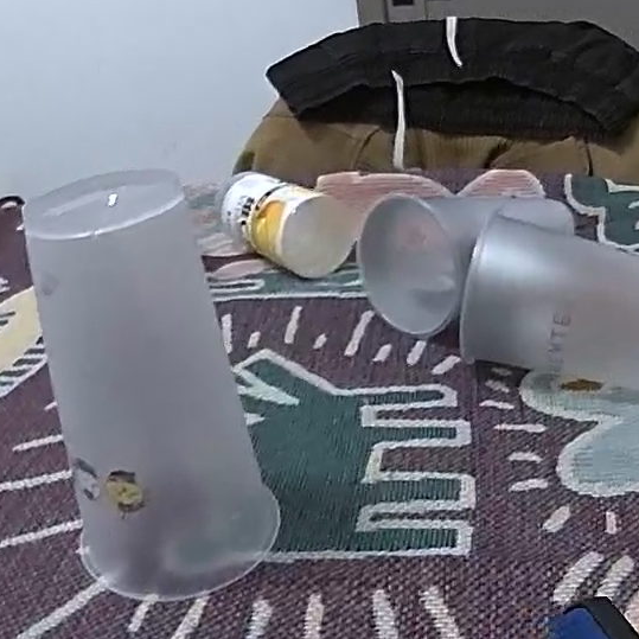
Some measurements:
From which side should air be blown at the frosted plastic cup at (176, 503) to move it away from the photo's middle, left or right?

right

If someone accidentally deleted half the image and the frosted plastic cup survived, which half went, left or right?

right

